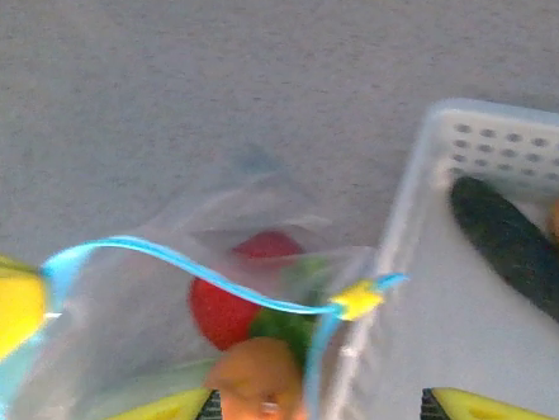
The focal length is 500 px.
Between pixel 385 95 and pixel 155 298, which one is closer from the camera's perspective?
pixel 155 298

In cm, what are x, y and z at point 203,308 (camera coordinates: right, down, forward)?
(-4.4, 5.8, 29.3)

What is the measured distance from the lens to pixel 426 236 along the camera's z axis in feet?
1.138

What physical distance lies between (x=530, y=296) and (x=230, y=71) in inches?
12.53

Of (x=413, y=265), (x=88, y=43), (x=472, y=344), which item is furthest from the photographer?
(x=88, y=43)

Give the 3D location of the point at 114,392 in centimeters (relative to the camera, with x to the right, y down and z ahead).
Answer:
(-11.5, 12.7, 34.8)

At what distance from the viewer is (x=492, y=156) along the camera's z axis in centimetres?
31.2

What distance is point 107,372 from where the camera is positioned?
14.04 inches

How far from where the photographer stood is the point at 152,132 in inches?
17.78

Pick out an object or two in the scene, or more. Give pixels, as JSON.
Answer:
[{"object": "zipper", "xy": [170, 256]}]

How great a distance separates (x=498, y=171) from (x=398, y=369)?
0.146 metres

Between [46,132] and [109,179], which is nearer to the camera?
[109,179]

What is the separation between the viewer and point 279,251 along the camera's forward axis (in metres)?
0.301

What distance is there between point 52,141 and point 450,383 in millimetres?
400

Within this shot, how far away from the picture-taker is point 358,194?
37.5 cm

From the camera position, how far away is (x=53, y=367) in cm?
36.8

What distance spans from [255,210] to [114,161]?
5.64 inches

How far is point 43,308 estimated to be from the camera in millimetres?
155
